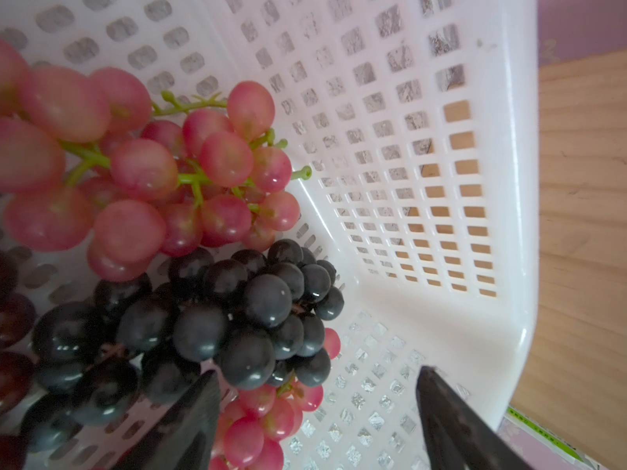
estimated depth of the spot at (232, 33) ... 11.2cm.
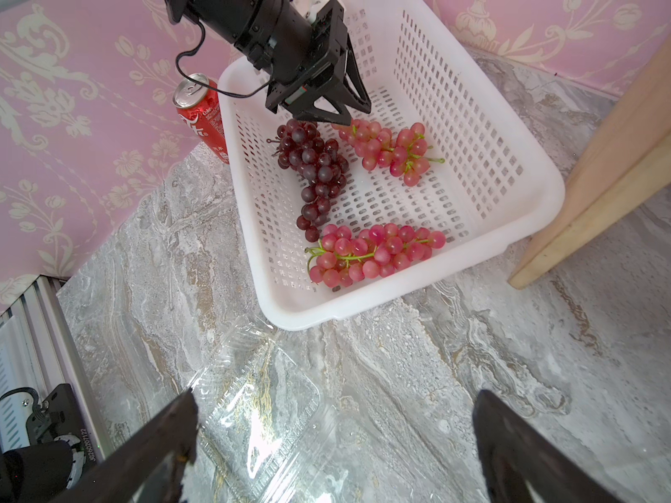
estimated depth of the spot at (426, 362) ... 29.8cm.
